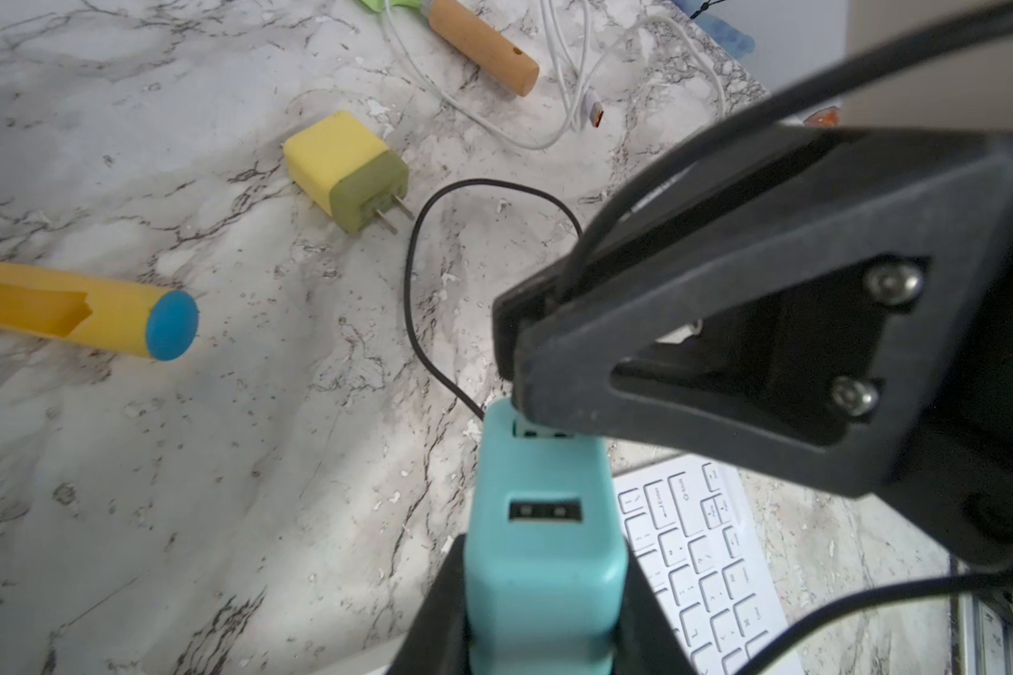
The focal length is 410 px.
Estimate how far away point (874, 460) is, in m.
0.076
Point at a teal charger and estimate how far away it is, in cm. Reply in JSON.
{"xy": [547, 553], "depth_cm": 6.3}
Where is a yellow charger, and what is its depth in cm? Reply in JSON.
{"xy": [342, 165], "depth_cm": 19.3}
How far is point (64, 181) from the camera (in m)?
0.173
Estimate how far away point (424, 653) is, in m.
0.061
